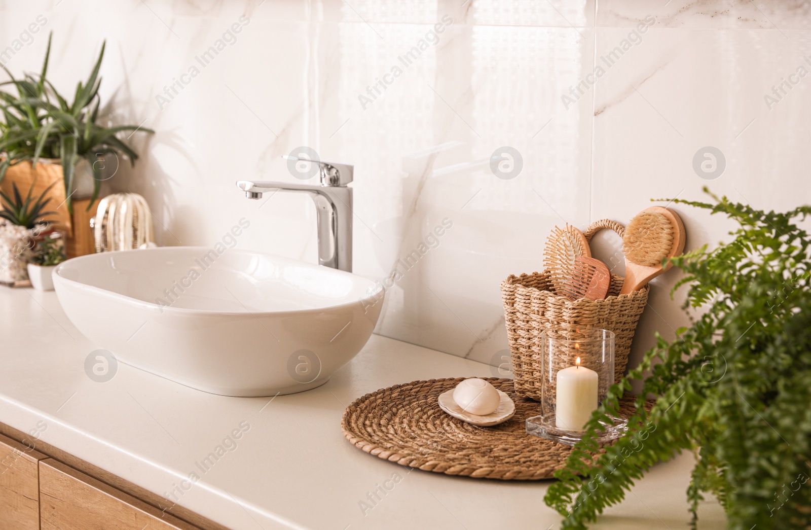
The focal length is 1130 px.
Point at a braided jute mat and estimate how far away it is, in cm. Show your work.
Location: (452, 438)
Edges: (343, 416), (628, 414)
Span in the image = √((628 - 343)² + (416 - 414)²) = 285 px
Real span ≈ 33.5 cm
Depth = focal length · real span / span in the image = 1130 · 33.5 / 285 = 132.8 cm
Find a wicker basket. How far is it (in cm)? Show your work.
Location: (563, 317)
Edges: (508, 339), (647, 286)
Span in the image = √((647 - 508)² + (339 - 286)²) = 149 px
Real span ≈ 18.5 cm
Depth = focal length · real span / span in the image = 1130 · 18.5 / 149 = 140.3 cm
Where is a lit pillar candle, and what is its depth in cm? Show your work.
Location: (575, 397)
Edges: (569, 429), (579, 357)
Span in the image = √((579 - 569)² + (429 - 357)²) = 73 px
Real span ≈ 8.4 cm
Depth = focal length · real span / span in the image = 1130 · 8.4 / 73 = 130.0 cm
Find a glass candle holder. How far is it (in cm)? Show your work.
Location: (574, 385)
Edges: (567, 445), (583, 328)
Span in the image = √((583 - 567)² + (445 - 328)²) = 118 px
Real span ≈ 13.6 cm
Depth = focal length · real span / span in the image = 1130 · 13.6 / 118 = 130.2 cm
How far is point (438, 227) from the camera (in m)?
1.673
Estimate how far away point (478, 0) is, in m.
1.562
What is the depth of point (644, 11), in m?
1.400
